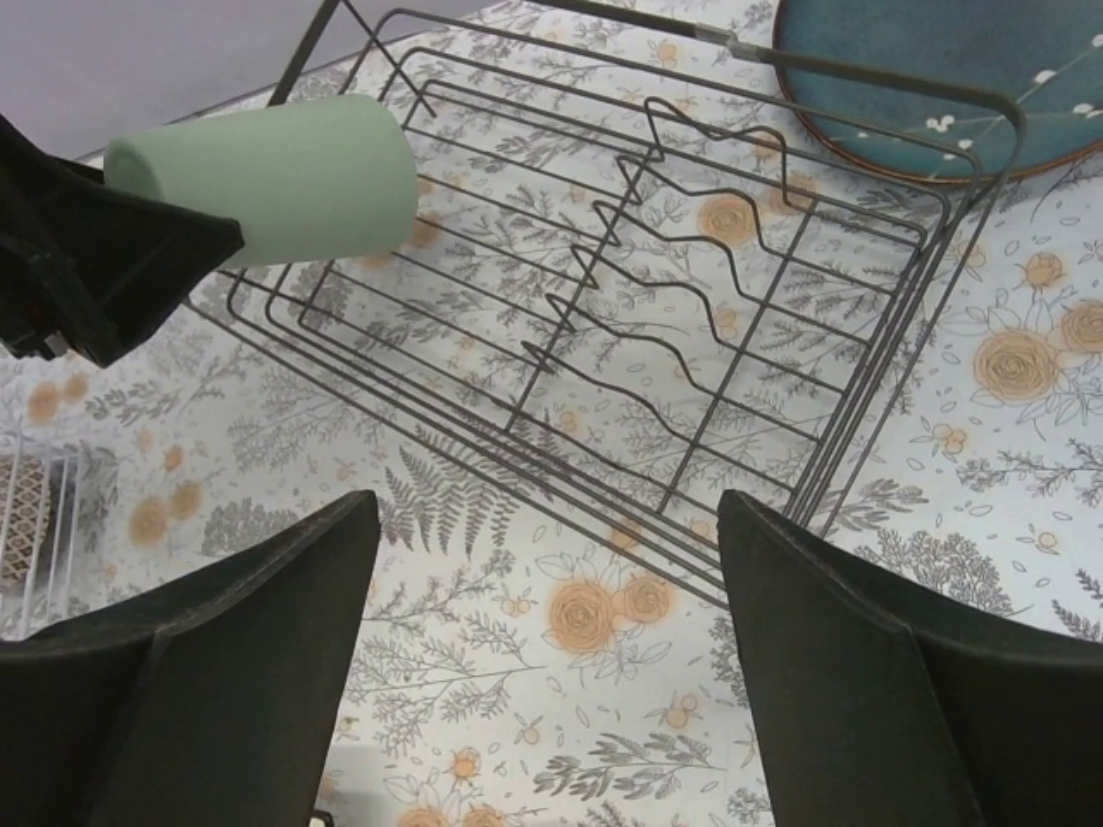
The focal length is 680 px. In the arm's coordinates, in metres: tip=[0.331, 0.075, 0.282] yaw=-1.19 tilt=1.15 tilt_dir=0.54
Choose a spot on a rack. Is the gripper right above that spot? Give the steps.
Rack: at (523, 343)
Spot straight below the gripper: (705, 560)
Offset right in the picture ≈ -0.112 m
Offset up in the picture ≈ 0.144 m
Picture right, in the arm's axes = (cos(yaw), sin(yaw)) = (cos(-1.19), sin(-1.19)) = (0.372, -0.928)
Picture up, in the arm's axes = (-sin(yaw), cos(yaw)) = (0.928, 0.372)
Move = offset right · picture right + offset up · picture up = -0.112 · (0.372, -0.928) + 0.144 · (0.928, 0.372) = (0.092, 0.158) m
Target = tip + move = (0.331, 0.075) + (0.092, 0.158) = (0.423, 0.233) m
Distance to move = √(0.092² + 0.158²) = 0.183 m
Lined up (within 0.02 m)? 0.183 ≥ 0.02, so no
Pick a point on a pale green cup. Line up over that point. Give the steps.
Pale green cup: at (316, 176)
Spot straight below the gripper: (705, 560)
Offset right in the picture ≈ -0.153 m
Offset up in the picture ≈ 0.178 m
Picture right, in the arm's axes = (cos(yaw), sin(yaw)) = (cos(-1.19), sin(-1.19)) = (0.372, -0.928)
Picture up, in the arm's axes = (-sin(yaw), cos(yaw)) = (0.928, 0.372)
Move = offset right · picture right + offset up · picture up = -0.153 · (0.372, -0.928) + 0.178 · (0.928, 0.372) = (0.108, 0.208) m
Target = tip + move = (0.331, 0.075) + (0.108, 0.208) = (0.439, 0.283) m
Distance to move = √(0.108² + 0.208²) = 0.234 m
Lined up to begin with (within 0.02 m)? 0.234 ≥ 0.02, so no
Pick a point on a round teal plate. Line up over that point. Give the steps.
Round teal plate: at (1028, 50)
Spot straight below the gripper: (705, 560)
Offset right in the picture ≈ 0.200 m
Offset up in the picture ≈ 0.281 m
Picture right, in the arm's axes = (cos(yaw), sin(yaw)) = (cos(-1.19), sin(-1.19)) = (0.372, -0.928)
Picture up, in the arm's axes = (-sin(yaw), cos(yaw)) = (0.928, 0.372)
Move = offset right · picture right + offset up · picture up = 0.200 · (0.372, -0.928) + 0.281 · (0.928, 0.372) = (0.335, -0.081) m
Target = tip + move = (0.331, 0.075) + (0.335, -0.081) = (0.666, -0.006) m
Distance to move = √(0.335² + (-0.081)²) = 0.345 m
Lined up to begin with (within 0.02 m)? 0.345 ≥ 0.02, so no
